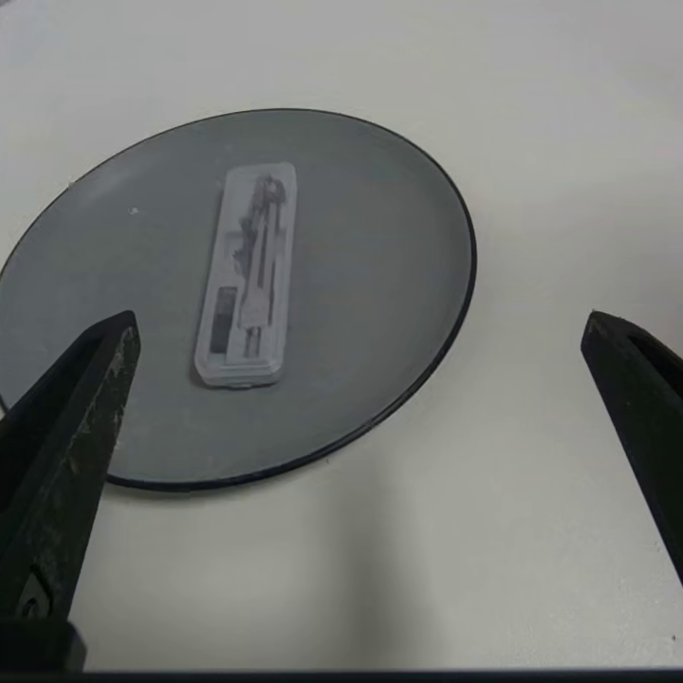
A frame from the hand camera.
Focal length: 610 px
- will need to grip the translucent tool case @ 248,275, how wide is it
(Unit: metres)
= 0.038
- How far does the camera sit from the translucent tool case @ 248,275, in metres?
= 0.288
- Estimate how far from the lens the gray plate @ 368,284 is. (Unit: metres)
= 0.274
